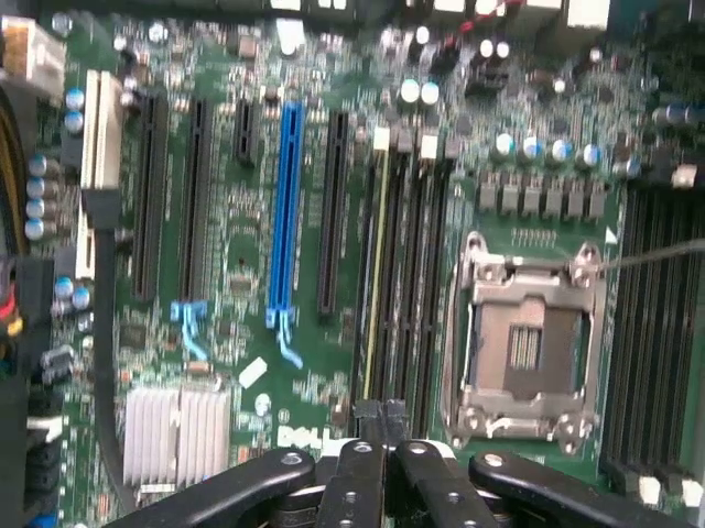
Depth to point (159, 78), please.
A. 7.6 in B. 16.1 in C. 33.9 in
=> A
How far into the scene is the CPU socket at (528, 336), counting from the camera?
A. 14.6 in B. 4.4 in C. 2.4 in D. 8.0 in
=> D
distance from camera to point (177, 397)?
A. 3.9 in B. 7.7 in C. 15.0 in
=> B
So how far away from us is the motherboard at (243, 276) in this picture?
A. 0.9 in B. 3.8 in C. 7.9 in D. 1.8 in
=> C
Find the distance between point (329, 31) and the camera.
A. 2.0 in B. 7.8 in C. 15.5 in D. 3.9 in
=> B
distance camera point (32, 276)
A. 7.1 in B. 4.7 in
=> A
